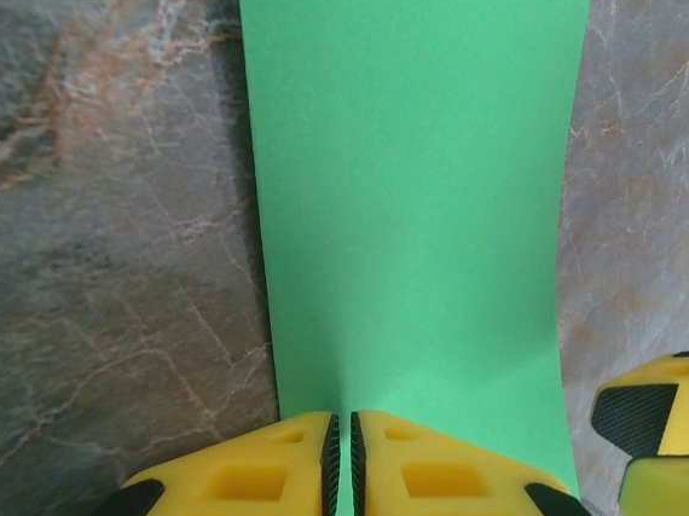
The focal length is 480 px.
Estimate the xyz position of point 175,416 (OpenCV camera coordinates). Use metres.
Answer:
(-0.025, 0.024, 0.071)

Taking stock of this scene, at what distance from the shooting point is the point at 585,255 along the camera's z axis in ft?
0.501

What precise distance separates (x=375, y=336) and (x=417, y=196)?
0.029 meters

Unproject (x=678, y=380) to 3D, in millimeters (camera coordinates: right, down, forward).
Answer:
(102, 37, 146)

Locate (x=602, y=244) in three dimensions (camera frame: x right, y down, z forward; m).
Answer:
(0.086, -0.004, 0.159)

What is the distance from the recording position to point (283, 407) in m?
0.084

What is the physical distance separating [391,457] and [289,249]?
35 mm

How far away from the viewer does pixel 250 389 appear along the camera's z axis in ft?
0.259

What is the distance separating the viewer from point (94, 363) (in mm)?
61

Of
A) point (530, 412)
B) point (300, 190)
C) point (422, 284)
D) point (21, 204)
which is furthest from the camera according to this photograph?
point (530, 412)

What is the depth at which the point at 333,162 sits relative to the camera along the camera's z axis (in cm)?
7.8

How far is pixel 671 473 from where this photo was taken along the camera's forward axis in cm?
10.4

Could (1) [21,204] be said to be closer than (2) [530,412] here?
Yes

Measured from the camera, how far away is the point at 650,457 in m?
0.111

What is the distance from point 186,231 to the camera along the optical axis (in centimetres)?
6.5

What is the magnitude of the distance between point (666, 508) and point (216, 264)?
0.107m

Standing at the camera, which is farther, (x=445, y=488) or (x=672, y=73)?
(x=672, y=73)

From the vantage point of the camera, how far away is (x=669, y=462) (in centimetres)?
10.7

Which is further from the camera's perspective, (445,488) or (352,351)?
(352,351)

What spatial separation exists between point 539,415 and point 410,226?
3.74 inches

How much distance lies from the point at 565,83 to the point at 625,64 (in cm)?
3.6

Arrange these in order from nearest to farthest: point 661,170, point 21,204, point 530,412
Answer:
point 21,204 < point 530,412 < point 661,170
